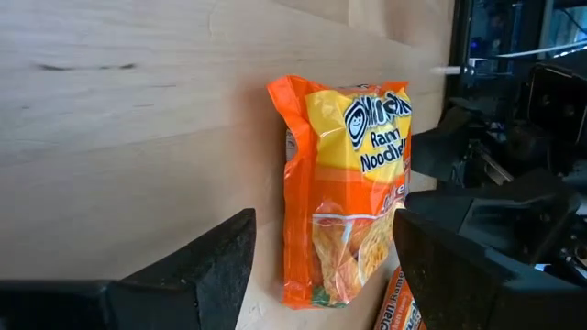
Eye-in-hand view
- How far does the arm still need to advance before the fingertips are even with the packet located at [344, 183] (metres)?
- around 0.014 metres
